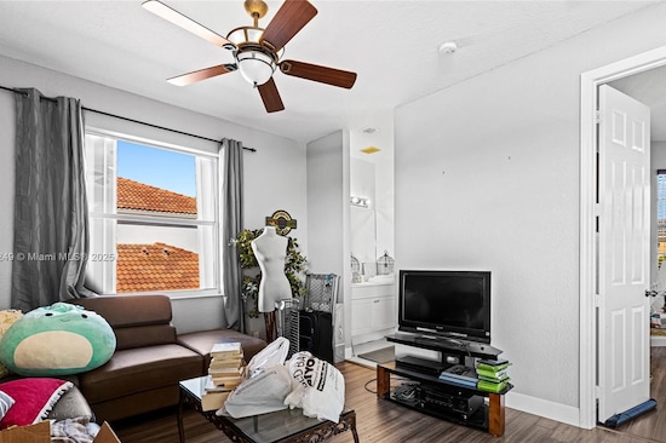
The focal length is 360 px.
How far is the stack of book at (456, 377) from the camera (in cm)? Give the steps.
Opposite edges: (441, 372), (478, 381)
Physical size: about 27.8 cm
Size in pixels = sqrt((478 - 441)^2 + (381 - 372)^2) = 38 px
Depth = focal length * physical size / size in pixels = 360 * 27.8 / 38 = 263.4 cm
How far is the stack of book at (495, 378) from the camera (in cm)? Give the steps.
Opposite edges: (477, 377), (509, 377)
Physical size: about 22.0 cm
Size in pixels = 509 - 477 = 32 px
Depth = focal length * physical size / size in pixels = 360 * 22.0 / 32 = 247.5 cm
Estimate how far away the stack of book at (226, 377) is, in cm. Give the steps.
Opposite edges: (231, 342), (216, 411)
Physical size: about 36.1 cm
Size in pixels = sqrt((231 - 216)^2 + (411 - 342)^2) = 71 px
Depth = focal length * physical size / size in pixels = 360 * 36.1 / 71 = 183.0 cm
